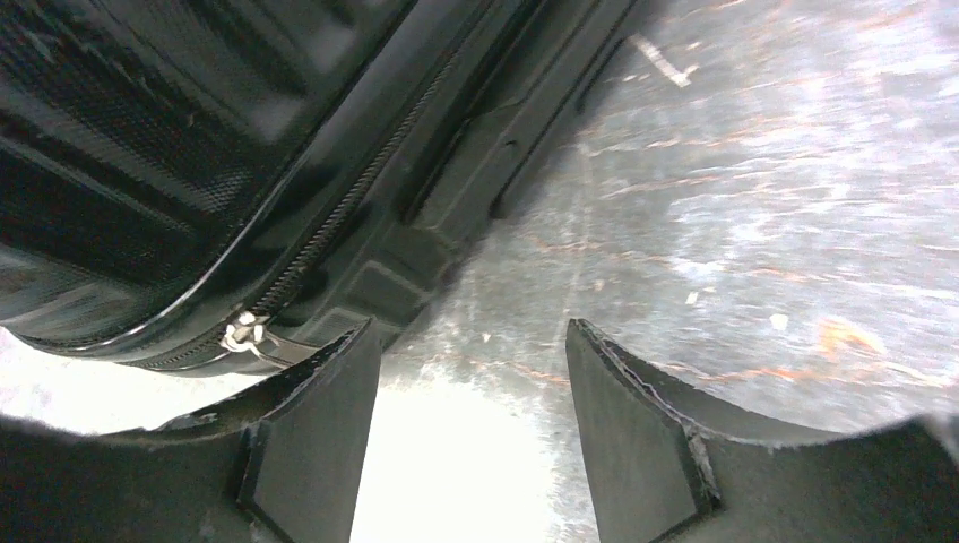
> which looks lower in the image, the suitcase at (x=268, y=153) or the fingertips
The fingertips.
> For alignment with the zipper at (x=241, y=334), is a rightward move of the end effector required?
No.
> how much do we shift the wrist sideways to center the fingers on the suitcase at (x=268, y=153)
Left: 58 mm.
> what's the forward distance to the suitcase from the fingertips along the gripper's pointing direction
Approximately 33 mm.
